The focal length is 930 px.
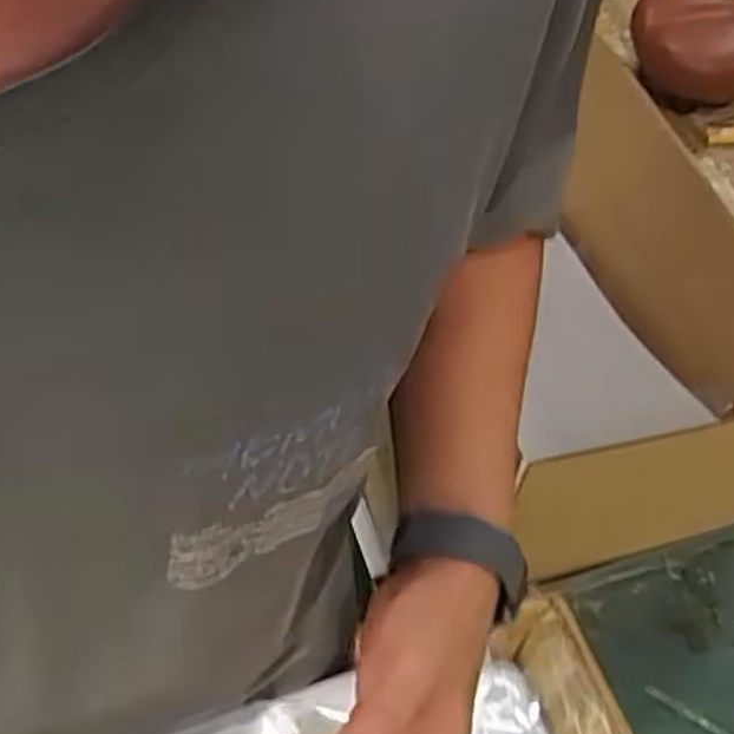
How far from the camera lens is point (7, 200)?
207 mm

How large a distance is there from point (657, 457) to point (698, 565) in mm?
150

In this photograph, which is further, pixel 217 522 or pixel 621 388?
pixel 621 388

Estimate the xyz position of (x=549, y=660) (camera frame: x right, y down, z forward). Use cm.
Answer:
(12.7, 20.4, 63.5)

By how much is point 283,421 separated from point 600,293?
0.811 m

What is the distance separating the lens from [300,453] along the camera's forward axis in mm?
315

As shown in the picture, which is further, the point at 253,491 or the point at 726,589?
the point at 726,589

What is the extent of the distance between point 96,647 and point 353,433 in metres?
0.124

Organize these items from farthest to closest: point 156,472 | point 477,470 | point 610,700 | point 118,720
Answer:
1. point 610,700
2. point 477,470
3. point 118,720
4. point 156,472

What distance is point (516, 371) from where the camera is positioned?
487 mm

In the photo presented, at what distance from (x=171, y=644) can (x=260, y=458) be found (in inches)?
4.33

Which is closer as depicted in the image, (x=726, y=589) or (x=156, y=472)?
(x=156, y=472)

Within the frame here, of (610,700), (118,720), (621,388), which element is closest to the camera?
(118,720)

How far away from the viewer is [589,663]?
59.7cm

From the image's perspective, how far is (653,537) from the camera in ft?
2.650

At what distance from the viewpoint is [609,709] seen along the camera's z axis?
0.581 m

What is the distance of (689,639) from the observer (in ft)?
2.747

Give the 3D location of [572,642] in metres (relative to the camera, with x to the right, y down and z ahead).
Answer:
(0.137, 0.183, 0.606)

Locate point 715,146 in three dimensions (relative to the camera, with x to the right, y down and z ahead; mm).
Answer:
(430, -270, 1155)

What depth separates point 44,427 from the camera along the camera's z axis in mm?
252

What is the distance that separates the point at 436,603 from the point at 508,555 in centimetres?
5.6

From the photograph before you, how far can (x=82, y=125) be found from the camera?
0.664ft

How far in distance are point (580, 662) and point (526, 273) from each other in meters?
0.272
